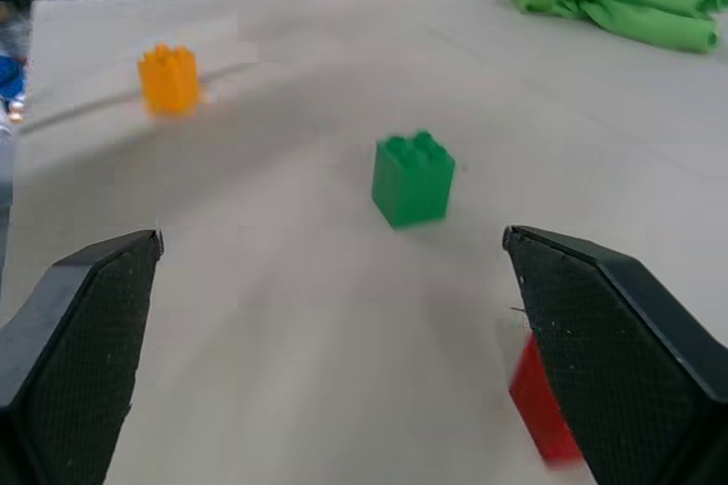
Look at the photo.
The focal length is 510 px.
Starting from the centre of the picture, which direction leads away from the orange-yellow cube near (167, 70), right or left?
right
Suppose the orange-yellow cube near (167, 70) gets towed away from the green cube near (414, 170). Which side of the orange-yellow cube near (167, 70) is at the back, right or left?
right
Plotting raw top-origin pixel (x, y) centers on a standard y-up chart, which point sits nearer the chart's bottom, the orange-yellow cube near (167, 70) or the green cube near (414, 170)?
the orange-yellow cube
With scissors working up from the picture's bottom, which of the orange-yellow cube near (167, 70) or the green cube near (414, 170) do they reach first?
the green cube
